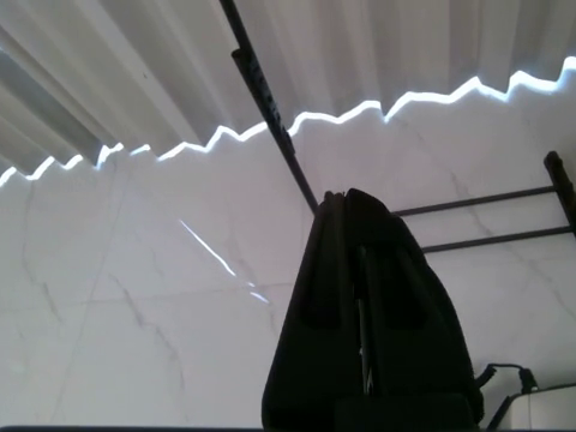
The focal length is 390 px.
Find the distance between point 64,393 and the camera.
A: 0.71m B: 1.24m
B
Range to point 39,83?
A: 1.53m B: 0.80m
A
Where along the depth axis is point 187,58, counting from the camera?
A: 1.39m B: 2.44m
A
